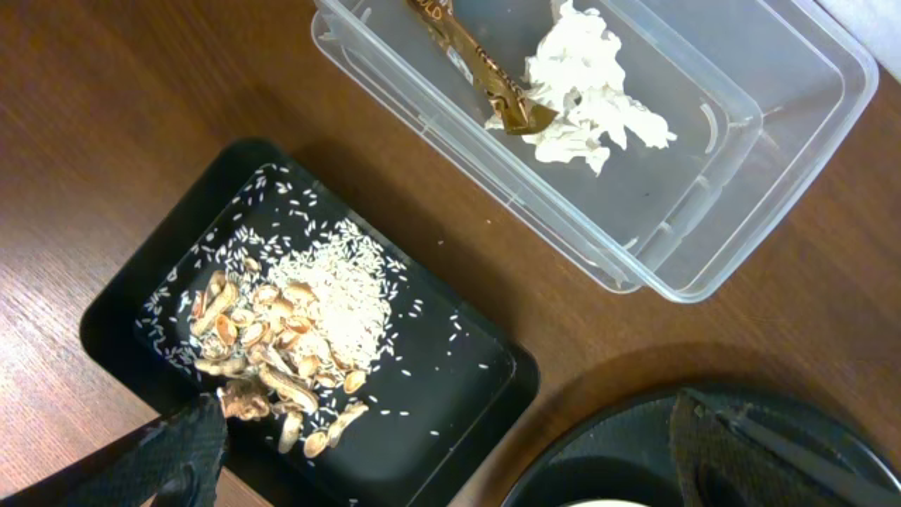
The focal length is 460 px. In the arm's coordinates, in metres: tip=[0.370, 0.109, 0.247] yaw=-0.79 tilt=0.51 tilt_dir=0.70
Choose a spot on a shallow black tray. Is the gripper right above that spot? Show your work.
Shallow black tray: at (396, 465)
Where the gripper would land: (434, 319)
Gap right in the image ≈ -0.028 m
Gap up in the image ≈ -0.110 m
Image right, in the arm's axes = (cos(yaw), sin(yaw)) = (cos(-0.79), sin(-0.79)) = (0.704, -0.710)
Image up, in the arm's axes = (-sin(yaw), cos(yaw)) = (0.710, 0.704)
Move = gap right * image right + gap up * image up = -0.028 * (0.704, -0.710) + (-0.110) * (0.710, 0.704) = (-0.098, -0.058) m
Goal = tip + move = (0.370, 0.109) + (-0.098, -0.058) = (0.272, 0.051) m
Length of the move = sqrt((-0.098)^2 + (-0.058)^2) = 0.114 m
Lined up (within 0.02 m)? 0.114 >= 0.02, so no
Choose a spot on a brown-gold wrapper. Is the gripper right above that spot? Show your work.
Brown-gold wrapper: at (527, 117)
Where the gripper would land: (434, 319)
Gap right in the image ≈ 0.060 m
Gap up in the image ≈ 0.140 m
Image right, in the arm's axes = (cos(yaw), sin(yaw)) = (cos(-0.79), sin(-0.79)) = (0.704, -0.710)
Image up, in the arm's axes = (-sin(yaw), cos(yaw)) = (0.710, 0.704)
Move = gap right * image right + gap up * image up = 0.060 * (0.704, -0.710) + 0.140 * (0.710, 0.704) = (0.142, 0.056) m
Goal = tip + move = (0.370, 0.109) + (0.142, 0.056) = (0.512, 0.165) m
Length of the move = sqrt(0.142^2 + 0.056^2) = 0.153 m
Lined up (within 0.02 m)? 0.153 >= 0.02, so no
